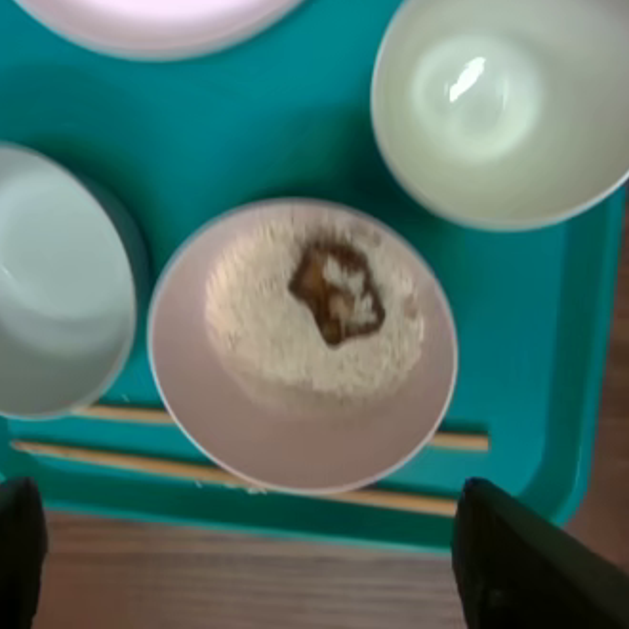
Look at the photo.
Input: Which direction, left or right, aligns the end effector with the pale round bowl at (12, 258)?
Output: left
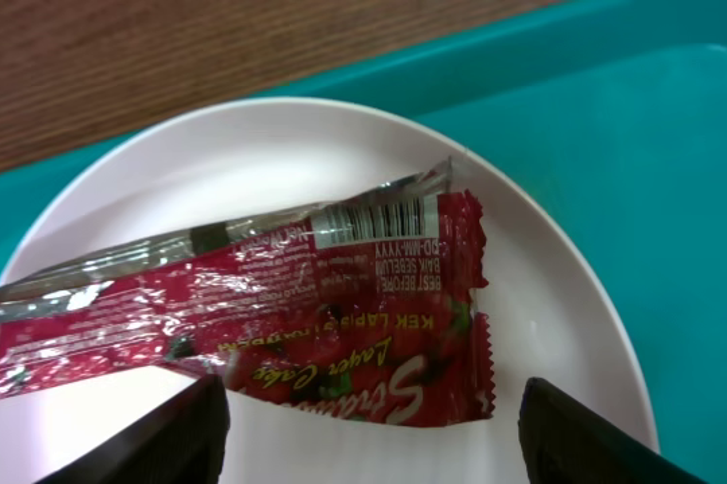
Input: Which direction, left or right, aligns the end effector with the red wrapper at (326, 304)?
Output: left
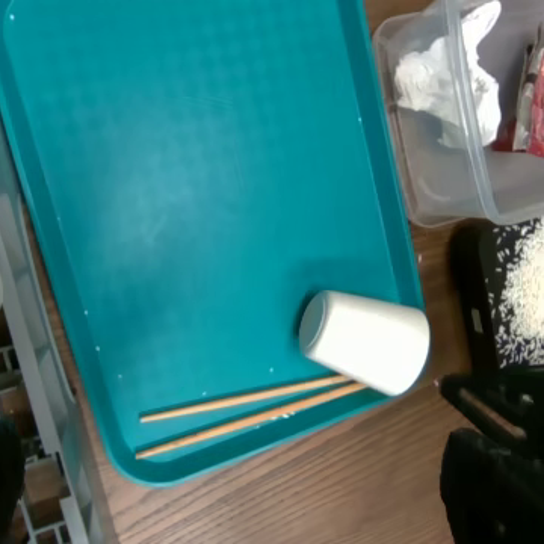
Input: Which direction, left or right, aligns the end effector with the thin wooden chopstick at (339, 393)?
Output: right
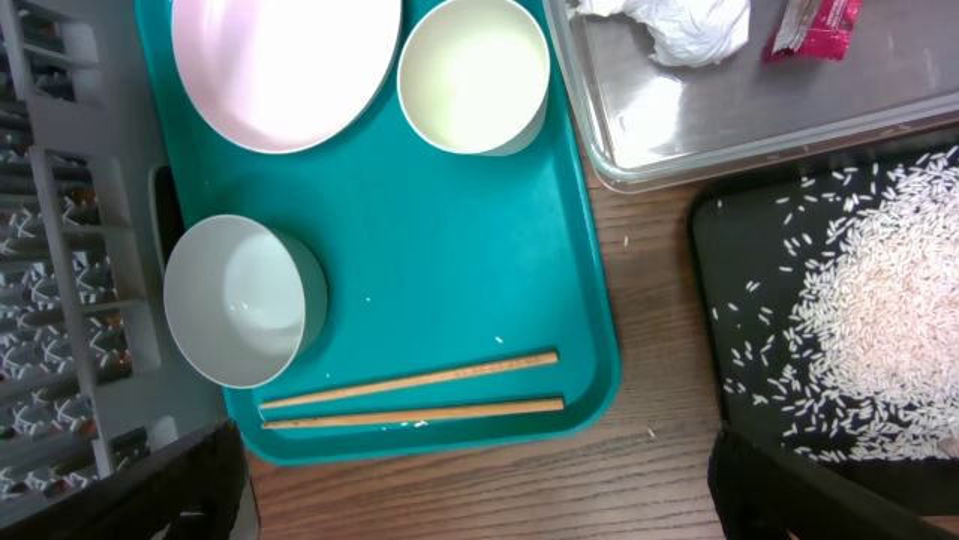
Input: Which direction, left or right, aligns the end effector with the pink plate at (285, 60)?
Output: left
